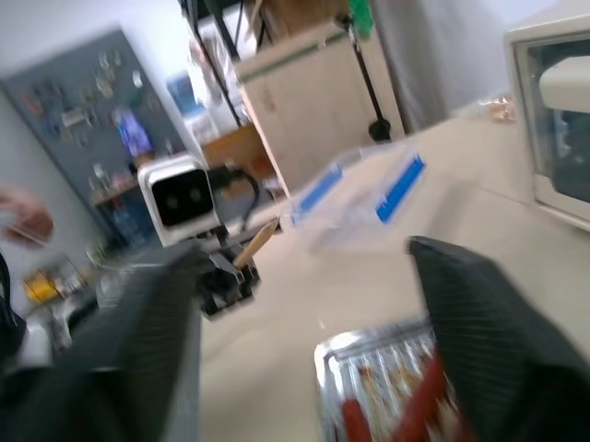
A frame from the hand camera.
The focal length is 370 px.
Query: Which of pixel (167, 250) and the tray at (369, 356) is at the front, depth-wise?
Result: pixel (167, 250)
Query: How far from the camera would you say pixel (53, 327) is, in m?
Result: ~0.356 metres
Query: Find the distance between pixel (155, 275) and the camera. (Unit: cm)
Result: ~7.2 centimetres
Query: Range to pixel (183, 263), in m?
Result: ~0.083 metres
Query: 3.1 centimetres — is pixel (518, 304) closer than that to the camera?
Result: no
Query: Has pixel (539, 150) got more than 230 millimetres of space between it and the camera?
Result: yes
